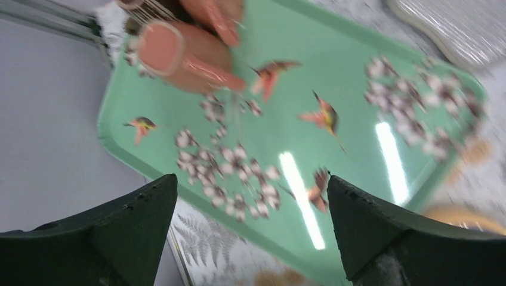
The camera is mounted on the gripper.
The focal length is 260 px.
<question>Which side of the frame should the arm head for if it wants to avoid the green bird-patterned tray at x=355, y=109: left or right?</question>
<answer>Left</answer>
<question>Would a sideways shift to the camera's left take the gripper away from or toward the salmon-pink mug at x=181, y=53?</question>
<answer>Toward</answer>
